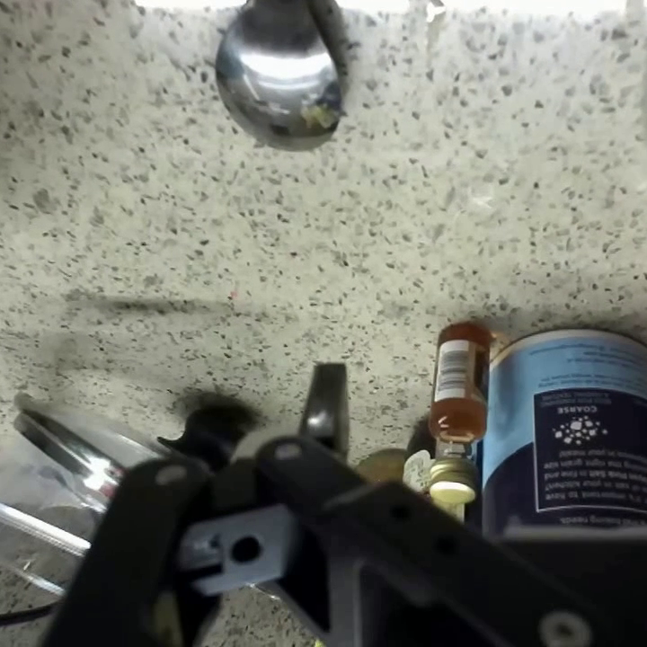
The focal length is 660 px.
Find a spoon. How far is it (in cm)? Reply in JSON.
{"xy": [277, 70], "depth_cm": 20.5}
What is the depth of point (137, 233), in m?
0.274
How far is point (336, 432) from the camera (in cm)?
12.8
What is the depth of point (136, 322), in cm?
32.1
